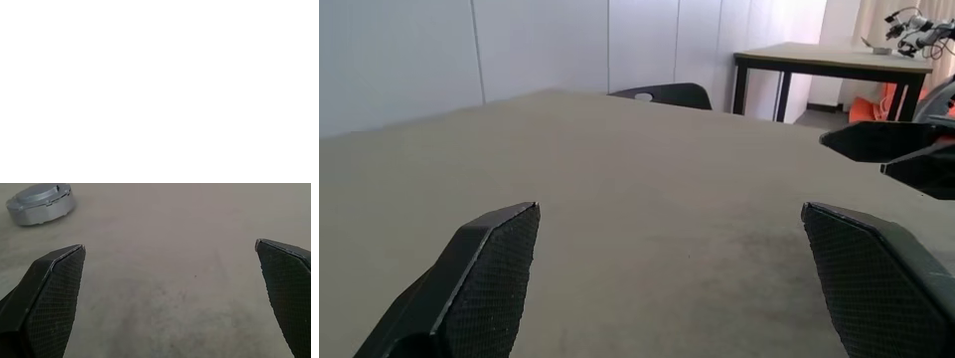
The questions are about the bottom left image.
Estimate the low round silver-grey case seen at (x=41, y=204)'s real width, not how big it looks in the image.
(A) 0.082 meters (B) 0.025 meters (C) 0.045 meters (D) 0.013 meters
A
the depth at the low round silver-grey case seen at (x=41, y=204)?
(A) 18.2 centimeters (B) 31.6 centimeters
B
